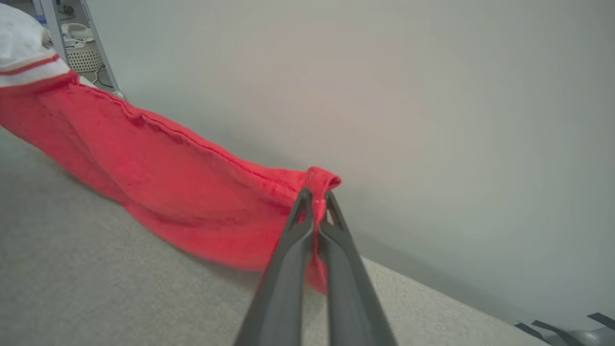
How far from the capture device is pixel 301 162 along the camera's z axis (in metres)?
0.437

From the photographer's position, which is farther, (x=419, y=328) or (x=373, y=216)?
(x=373, y=216)

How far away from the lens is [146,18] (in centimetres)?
41.4

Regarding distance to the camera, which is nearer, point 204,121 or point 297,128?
point 297,128

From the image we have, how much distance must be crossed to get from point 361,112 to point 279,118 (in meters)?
0.144

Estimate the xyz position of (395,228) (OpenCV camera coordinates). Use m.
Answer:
(0.162, 0.104, 0.425)

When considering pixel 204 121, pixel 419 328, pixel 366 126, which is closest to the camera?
pixel 419 328

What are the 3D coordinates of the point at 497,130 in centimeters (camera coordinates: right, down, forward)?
(22.1, -4.7, 26.5)

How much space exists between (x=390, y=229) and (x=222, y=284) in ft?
1.027

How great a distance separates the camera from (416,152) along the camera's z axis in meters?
0.326

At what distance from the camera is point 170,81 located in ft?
1.582

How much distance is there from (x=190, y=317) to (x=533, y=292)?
50.9cm

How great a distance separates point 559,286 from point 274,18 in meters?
0.577

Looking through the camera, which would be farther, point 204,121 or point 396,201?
point 204,121

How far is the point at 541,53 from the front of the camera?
0.210 meters

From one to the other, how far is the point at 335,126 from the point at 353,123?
1.15 inches

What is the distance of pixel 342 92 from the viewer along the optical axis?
1.066 ft

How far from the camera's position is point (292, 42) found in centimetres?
31.6

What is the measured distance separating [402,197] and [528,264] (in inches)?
8.34

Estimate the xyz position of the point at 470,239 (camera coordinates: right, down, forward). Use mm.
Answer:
(261, 107, 366)

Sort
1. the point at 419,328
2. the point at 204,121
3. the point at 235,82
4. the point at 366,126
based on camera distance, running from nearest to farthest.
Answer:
the point at 419,328 → the point at 366,126 → the point at 235,82 → the point at 204,121

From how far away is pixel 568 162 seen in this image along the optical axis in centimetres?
24.9

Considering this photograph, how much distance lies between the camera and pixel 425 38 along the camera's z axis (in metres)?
0.247
